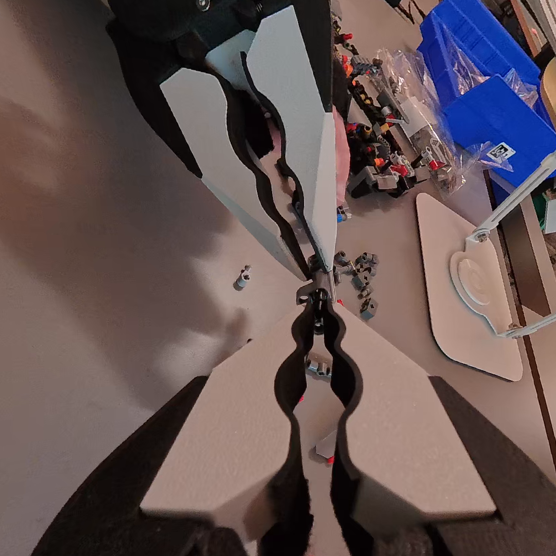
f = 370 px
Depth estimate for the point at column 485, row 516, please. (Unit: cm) 5.3
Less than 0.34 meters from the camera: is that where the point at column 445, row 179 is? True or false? false
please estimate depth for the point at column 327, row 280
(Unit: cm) 17.2
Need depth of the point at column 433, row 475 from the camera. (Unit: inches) 2.4
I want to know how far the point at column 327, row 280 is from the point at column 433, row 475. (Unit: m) 0.116
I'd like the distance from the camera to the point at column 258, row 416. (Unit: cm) 7.9
